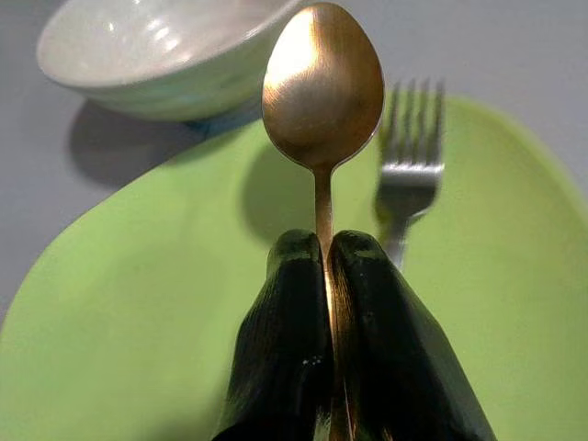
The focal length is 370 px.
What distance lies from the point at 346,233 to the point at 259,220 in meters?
0.064

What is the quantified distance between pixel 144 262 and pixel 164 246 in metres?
0.010

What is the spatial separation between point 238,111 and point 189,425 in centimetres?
14.0

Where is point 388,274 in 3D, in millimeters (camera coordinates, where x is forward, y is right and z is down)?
(76, 19, 12)

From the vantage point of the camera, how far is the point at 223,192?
16.9 cm

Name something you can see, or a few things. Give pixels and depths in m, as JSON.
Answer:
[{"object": "gold spoon", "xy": [322, 86], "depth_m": 0.123}]

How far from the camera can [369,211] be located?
0.476 feet

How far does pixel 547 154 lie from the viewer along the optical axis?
5.42 inches

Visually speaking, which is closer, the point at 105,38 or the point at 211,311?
the point at 211,311

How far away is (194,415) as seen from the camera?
0.406 ft

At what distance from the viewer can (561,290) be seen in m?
0.113

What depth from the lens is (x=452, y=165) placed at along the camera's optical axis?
0.143m

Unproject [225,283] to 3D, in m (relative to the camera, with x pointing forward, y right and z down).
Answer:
(0.146, -0.028, 0.026)

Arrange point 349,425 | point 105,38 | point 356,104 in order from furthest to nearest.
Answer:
point 105,38, point 356,104, point 349,425

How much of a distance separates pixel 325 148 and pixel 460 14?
0.149 metres

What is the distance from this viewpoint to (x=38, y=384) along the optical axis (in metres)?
0.139

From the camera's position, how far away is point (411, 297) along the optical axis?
0.072 m

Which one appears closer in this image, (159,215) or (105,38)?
(159,215)
